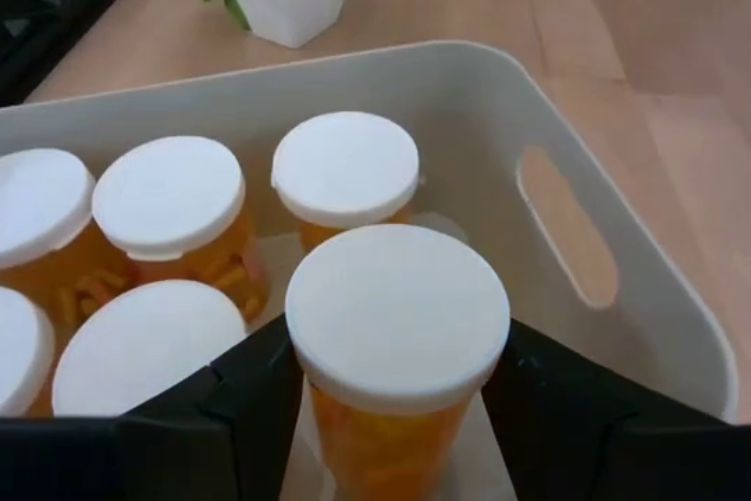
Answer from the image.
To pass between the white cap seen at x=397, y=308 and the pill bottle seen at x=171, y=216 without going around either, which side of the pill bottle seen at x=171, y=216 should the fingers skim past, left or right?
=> right
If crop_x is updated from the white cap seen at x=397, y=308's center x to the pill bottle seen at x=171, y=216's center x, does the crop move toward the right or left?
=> left
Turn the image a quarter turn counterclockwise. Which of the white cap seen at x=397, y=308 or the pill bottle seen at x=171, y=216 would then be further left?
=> the pill bottle
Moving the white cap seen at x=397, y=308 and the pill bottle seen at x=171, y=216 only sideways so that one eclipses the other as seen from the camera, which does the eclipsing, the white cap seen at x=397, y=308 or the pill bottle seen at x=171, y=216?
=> the white cap
